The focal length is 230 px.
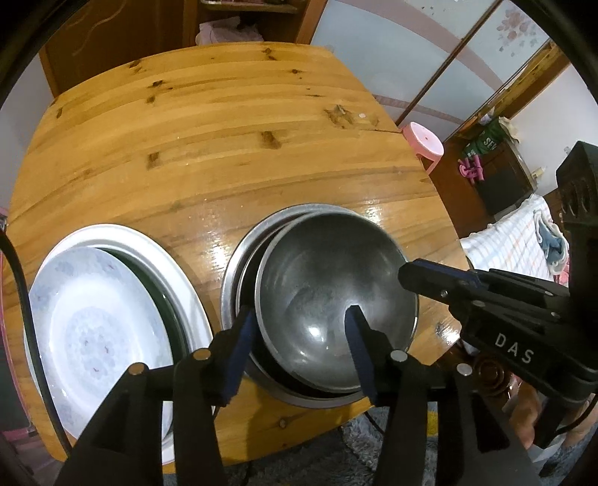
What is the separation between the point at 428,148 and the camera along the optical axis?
0.981 meters

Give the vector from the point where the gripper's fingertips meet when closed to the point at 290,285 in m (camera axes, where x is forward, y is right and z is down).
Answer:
(0.016, -0.004, -0.014)

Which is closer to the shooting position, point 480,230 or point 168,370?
point 168,370

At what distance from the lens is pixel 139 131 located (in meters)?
0.210

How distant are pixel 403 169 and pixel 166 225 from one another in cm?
31.4

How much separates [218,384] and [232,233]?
0.515ft

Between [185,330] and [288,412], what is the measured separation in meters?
0.114

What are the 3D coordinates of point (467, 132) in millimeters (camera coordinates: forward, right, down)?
(1600, 1710, -1223)

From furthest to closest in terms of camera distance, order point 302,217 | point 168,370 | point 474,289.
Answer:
1. point 302,217
2. point 474,289
3. point 168,370

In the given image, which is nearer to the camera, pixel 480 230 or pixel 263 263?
pixel 263 263

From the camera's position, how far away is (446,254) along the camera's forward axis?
27.1cm

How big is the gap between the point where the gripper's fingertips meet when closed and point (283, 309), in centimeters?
1.3

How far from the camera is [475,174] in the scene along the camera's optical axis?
1.490 m

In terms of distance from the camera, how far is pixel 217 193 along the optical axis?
21.3cm

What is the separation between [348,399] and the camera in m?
0.137

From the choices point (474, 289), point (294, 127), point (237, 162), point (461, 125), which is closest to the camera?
point (474, 289)

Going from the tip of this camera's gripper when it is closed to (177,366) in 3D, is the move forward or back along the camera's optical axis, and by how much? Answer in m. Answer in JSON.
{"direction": "back", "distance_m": 0.063}

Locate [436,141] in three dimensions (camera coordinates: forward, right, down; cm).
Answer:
(102.8, 79.7, -64.2)

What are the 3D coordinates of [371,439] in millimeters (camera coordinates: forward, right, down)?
(174, 78, 194)

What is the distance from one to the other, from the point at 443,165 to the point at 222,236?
6.335 ft

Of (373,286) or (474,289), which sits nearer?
(474,289)

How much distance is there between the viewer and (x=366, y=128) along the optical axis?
304mm

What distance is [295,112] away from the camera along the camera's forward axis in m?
0.276

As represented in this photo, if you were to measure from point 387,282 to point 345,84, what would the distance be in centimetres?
38.5

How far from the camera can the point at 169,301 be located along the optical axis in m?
0.156

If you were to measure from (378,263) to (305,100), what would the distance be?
10.91 inches

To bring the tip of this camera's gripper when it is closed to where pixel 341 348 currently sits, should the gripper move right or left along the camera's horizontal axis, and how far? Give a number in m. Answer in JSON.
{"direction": "right", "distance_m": 0.031}
